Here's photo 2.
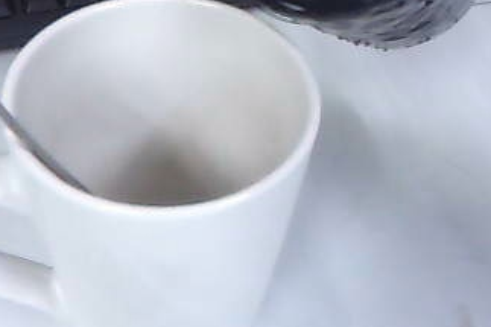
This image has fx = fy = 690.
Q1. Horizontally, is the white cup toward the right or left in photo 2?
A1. left

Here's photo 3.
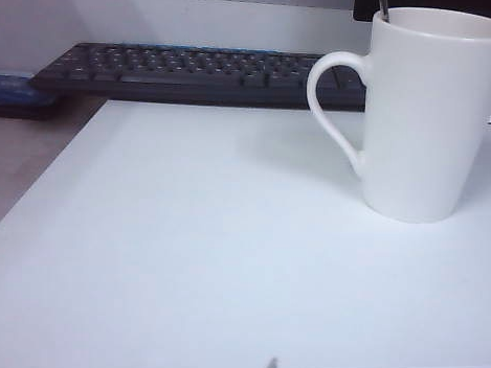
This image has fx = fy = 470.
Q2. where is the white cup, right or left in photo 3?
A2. right

